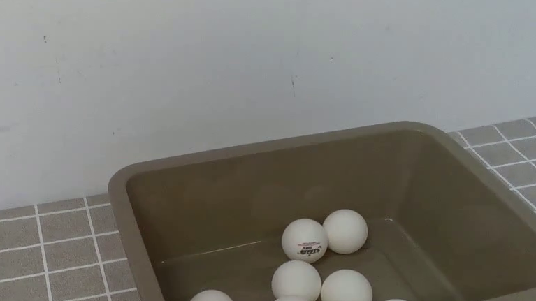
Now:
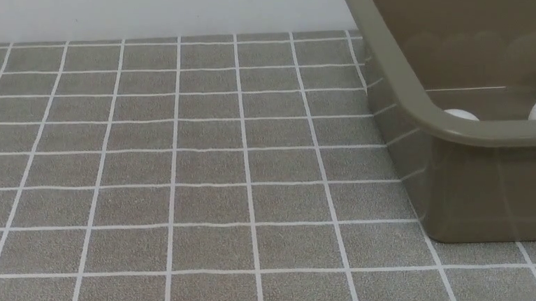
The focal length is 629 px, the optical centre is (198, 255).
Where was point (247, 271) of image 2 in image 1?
out of view
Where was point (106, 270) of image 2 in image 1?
out of view
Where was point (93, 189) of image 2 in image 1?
out of view
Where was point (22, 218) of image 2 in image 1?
out of view
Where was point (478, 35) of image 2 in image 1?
[230, 211]
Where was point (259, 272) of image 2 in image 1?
out of view
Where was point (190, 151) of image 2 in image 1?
out of view
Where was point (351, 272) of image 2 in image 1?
out of view
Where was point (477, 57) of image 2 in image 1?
[233, 225]
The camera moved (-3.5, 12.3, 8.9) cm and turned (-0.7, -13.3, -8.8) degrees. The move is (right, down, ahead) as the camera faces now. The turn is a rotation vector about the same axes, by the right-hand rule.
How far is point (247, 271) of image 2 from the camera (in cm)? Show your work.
Match in image 1: out of view, so can't triangulate
Depth ≈ 33.3 cm
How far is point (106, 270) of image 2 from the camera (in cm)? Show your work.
Match in image 1: out of view, so can't triangulate
Depth ≈ 33.5 cm
